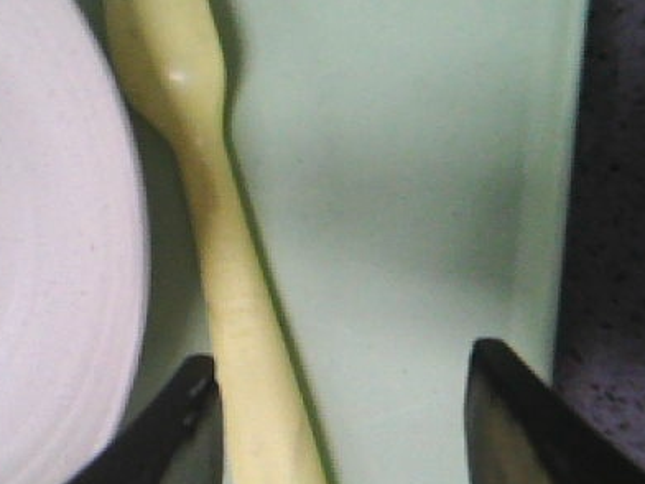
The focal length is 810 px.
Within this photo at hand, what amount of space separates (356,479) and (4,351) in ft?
0.302

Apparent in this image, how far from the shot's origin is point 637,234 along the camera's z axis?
0.175m

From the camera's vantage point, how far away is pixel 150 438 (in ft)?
0.297

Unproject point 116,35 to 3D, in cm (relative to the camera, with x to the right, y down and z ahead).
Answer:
(-4.8, -4.8, 18.6)

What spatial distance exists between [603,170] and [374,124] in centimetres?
5.1

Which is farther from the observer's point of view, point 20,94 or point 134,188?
point 20,94

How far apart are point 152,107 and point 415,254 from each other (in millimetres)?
69

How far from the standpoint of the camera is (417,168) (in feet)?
0.596

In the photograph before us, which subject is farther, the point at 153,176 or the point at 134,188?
the point at 153,176

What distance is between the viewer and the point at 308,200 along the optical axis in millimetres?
188

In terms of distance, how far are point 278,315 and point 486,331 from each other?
0.158ft

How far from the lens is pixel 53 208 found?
19.7 cm

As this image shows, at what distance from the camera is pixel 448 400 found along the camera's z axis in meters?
0.187

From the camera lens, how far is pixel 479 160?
17.9 centimetres

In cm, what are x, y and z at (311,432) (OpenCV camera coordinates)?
(-0.2, 4.4, 19.4)

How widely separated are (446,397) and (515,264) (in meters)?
0.035

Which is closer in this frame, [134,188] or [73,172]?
[134,188]

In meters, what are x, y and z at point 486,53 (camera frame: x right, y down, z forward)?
(0.036, -0.041, 0.175)

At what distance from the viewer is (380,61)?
18.0 centimetres

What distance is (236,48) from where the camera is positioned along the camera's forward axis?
18.7 centimetres

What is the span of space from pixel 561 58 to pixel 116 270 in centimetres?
10.9
